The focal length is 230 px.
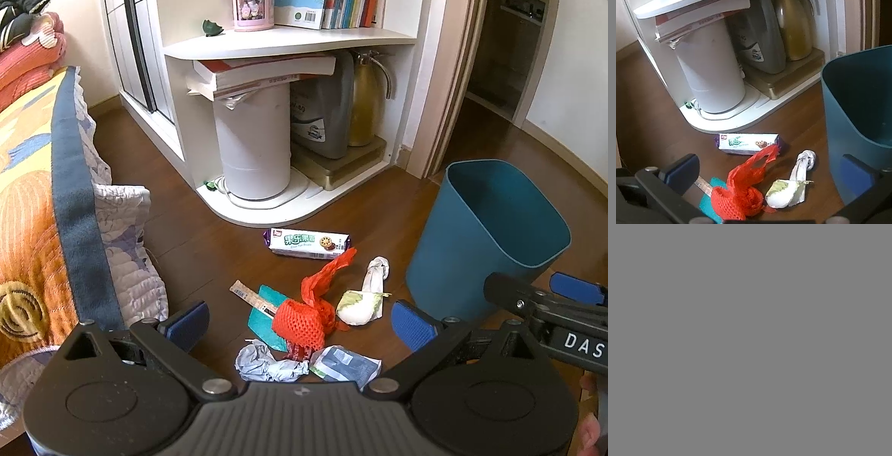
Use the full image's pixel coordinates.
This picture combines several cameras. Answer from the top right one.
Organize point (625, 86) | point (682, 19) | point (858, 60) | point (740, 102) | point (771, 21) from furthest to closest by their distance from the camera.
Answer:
point (625, 86)
point (740, 102)
point (771, 21)
point (682, 19)
point (858, 60)

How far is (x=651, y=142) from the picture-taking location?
0.84 m

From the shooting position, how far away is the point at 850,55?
0.44 meters

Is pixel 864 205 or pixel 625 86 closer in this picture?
pixel 864 205

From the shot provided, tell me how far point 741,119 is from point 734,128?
40 mm

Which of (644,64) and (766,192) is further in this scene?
(644,64)

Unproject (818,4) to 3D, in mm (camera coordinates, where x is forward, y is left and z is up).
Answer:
(714, -204, 353)

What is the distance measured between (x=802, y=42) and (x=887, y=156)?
594mm

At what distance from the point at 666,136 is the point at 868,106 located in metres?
0.67

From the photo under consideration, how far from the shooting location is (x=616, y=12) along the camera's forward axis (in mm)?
1783

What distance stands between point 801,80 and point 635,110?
760 millimetres

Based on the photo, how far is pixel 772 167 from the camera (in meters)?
0.62

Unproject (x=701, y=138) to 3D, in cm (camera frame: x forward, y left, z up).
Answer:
(77.7, 17.3, -8.5)

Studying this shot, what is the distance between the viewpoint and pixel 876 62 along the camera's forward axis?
0.45 metres

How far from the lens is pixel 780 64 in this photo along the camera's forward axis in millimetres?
788

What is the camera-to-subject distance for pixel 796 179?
56.7cm

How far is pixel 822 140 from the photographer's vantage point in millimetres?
647
